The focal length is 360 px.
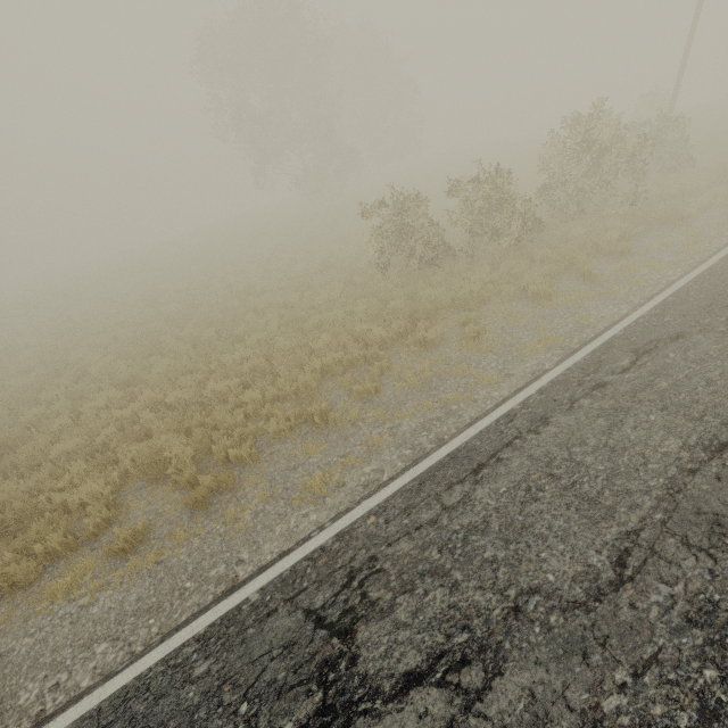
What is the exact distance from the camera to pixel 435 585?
3836 mm

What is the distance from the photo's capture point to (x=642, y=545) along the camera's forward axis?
364 centimetres

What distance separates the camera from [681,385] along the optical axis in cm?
530

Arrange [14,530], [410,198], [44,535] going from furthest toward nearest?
1. [410,198]
2. [14,530]
3. [44,535]

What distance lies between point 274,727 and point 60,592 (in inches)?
154

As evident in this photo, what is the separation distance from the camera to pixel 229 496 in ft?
19.6

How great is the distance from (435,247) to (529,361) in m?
6.21

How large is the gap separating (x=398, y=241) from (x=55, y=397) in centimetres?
1167

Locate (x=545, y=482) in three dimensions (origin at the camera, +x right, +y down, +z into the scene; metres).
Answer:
(2.26, 1.48, 4.53)

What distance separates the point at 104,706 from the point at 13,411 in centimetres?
1064

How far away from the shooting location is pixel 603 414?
17.1 feet

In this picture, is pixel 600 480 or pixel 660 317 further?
pixel 660 317

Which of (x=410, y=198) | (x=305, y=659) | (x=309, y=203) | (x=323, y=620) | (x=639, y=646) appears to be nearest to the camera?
(x=639, y=646)

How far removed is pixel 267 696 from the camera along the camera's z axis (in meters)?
3.38

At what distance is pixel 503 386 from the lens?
6590 mm

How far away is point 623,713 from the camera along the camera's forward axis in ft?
8.93

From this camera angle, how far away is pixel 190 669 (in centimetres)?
377

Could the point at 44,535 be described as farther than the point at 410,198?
No

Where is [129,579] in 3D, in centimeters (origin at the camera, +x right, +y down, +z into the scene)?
(-322, 295, 498)

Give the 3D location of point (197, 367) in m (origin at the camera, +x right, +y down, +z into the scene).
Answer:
(-4.61, 0.11, 10.06)

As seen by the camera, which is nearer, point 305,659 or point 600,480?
point 305,659

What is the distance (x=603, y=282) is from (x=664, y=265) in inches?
56.1

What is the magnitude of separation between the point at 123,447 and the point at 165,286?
14933 mm
